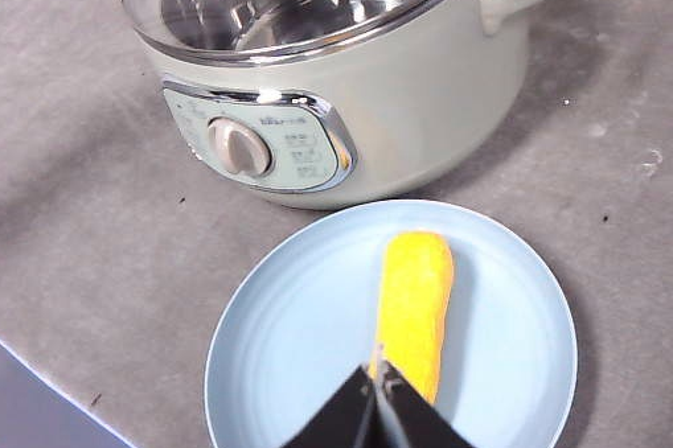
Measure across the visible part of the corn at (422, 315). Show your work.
Physical span ≈ 3.8 cm
Endpoints: (378, 310), (446, 319)
Span in pixels = √((446 − 378)² + (319 − 310)²) = 69 px
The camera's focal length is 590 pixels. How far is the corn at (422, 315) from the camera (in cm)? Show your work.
Distance from the camera = focal length × physical span / span in pixels = 590 × 3.8 / 69 = 32.5 cm
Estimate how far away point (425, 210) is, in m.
0.370
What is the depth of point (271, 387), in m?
0.343
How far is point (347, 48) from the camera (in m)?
0.294
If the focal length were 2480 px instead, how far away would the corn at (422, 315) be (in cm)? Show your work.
Distance from the camera = focal length × physical span / span in pixels = 2480 × 3.8 / 69 = 136.6 cm
